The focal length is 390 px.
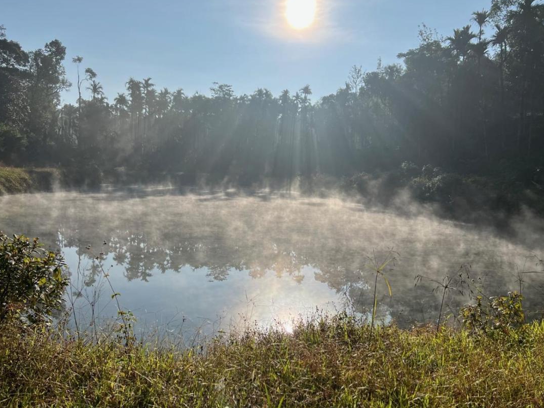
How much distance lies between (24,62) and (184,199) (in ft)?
104

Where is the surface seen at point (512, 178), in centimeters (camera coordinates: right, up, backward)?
(1403, 148, -2267)

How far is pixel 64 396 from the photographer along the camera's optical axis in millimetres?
3070

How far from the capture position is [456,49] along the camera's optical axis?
34637 mm

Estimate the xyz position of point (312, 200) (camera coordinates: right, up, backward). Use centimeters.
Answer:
(302, 23, -2917)

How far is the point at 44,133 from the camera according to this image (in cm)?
4164

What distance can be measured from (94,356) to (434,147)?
38340 millimetres

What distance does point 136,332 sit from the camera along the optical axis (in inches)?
238

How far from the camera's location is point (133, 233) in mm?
14607

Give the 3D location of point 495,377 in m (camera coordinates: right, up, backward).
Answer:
(1.99, -1.55, -3.45)

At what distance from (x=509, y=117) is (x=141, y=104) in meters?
47.4

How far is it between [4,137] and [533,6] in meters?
43.3

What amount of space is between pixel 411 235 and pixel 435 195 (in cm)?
994

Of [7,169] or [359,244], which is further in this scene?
[7,169]

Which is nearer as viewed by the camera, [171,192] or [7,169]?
[7,169]

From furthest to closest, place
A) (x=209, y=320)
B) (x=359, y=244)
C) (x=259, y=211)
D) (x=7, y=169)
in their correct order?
1. (x=7, y=169)
2. (x=259, y=211)
3. (x=359, y=244)
4. (x=209, y=320)

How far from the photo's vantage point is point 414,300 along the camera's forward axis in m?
8.36

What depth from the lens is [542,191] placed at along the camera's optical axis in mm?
20057

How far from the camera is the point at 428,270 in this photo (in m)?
10.7

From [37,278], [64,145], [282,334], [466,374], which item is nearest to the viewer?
[466,374]

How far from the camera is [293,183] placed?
42266 mm

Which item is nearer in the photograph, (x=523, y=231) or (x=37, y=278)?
(x=37, y=278)

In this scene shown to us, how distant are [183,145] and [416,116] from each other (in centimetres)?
3097
